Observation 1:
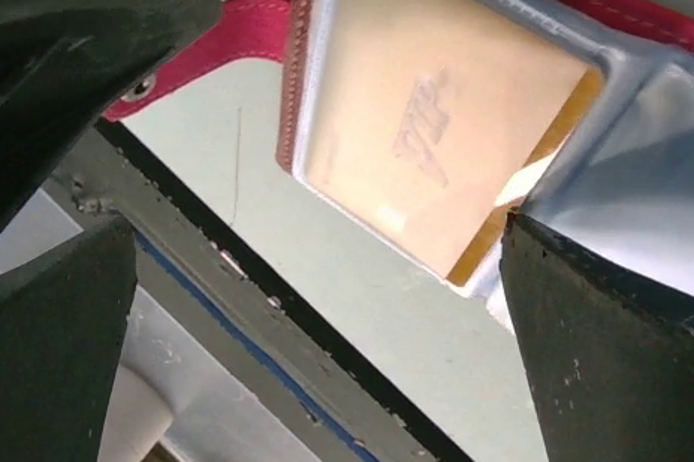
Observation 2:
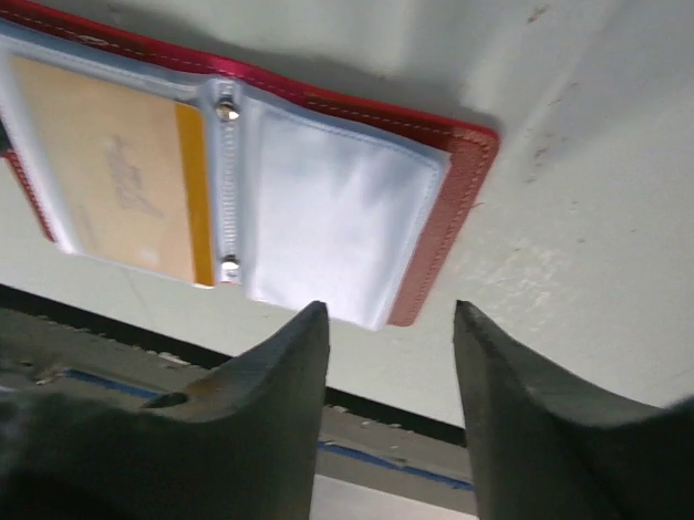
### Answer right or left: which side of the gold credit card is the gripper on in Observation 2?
right

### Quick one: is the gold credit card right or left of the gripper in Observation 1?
right

